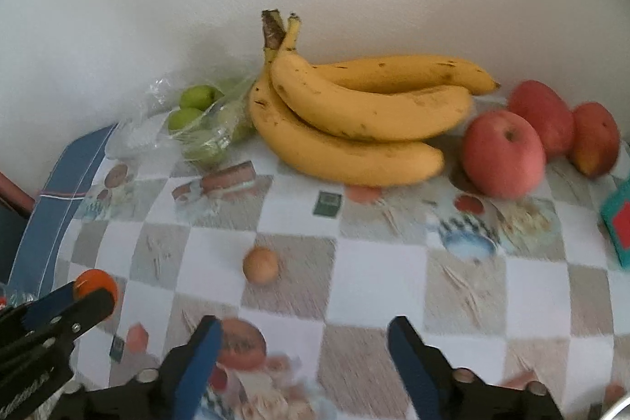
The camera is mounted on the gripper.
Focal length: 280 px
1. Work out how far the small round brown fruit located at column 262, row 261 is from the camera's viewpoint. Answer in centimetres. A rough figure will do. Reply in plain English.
19cm, roughly.
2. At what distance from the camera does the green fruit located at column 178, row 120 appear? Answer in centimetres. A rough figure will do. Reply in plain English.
Depth: 27cm.
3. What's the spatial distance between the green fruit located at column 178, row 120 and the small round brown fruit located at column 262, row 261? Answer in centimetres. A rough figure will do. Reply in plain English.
It comes to 21cm.
